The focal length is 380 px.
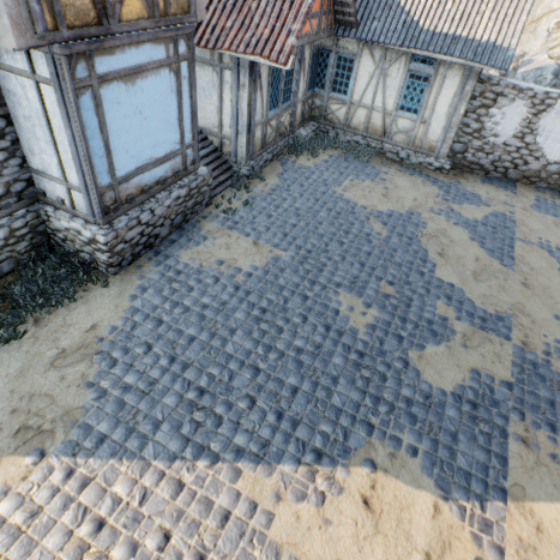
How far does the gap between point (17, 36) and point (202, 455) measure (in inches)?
234

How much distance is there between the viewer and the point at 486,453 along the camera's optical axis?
5.76 m

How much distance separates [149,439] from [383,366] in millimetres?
3907

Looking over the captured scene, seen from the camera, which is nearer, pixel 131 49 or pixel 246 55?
pixel 131 49

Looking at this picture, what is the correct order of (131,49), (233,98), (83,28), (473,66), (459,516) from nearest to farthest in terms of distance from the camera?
(459,516)
(83,28)
(131,49)
(233,98)
(473,66)

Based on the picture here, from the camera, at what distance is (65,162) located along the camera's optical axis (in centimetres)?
669

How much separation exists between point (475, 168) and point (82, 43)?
478 inches

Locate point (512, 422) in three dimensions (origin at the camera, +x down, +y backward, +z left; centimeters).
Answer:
(231, -617, -380)

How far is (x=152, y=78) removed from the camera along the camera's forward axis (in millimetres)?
6970

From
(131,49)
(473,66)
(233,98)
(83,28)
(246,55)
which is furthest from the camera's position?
(473,66)

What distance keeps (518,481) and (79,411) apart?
640cm

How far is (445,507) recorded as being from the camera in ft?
17.0

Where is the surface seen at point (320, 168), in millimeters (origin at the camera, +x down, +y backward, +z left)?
(-3600, -12137, -1332)

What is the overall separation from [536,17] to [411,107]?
24728 mm

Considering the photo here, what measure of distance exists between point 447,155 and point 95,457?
1303 centimetres

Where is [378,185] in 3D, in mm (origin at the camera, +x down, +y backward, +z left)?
(-2963, -11693, -3077)

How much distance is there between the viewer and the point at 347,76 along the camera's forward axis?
1253 centimetres

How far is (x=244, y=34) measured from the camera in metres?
8.66

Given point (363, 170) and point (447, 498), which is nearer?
point (447, 498)

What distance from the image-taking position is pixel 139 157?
24.5 ft

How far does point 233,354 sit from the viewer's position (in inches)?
263

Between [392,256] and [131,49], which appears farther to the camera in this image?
[392,256]

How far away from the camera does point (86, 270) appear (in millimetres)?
7820
